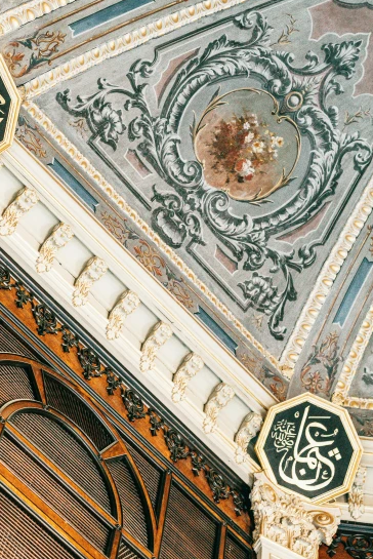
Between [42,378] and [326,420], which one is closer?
[42,378]

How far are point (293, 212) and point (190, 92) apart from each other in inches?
60.7

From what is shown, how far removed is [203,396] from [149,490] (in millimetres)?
1241

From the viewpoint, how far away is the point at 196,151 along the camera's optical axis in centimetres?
984

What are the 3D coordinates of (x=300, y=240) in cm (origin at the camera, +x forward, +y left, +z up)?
(1029, -109, 37)

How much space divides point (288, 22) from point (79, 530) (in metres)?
4.86

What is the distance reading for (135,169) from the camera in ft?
31.4

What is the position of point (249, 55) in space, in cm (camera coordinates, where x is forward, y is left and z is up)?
(973, -57, 202)

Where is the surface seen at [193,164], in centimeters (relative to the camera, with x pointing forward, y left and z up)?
(985, -6, 105)

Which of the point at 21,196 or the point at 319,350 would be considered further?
the point at 319,350

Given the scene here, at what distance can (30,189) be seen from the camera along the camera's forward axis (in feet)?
28.8

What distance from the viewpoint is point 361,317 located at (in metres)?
10.4

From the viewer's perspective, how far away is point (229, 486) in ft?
30.5

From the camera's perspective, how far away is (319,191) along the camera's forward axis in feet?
33.5

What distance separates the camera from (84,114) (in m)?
9.30

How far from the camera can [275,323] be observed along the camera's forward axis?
10222 millimetres

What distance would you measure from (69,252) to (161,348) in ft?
3.84

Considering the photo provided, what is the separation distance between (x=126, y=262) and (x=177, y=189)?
96cm

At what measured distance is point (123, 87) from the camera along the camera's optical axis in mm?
9399

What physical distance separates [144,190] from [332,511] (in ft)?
10.8

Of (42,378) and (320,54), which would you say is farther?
(320,54)
